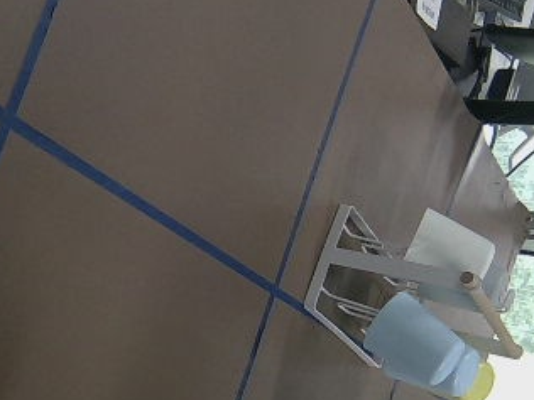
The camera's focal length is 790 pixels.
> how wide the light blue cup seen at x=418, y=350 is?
About 9.4 centimeters.
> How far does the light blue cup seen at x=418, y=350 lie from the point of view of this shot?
Roughly 81.1 centimeters from the viewpoint.
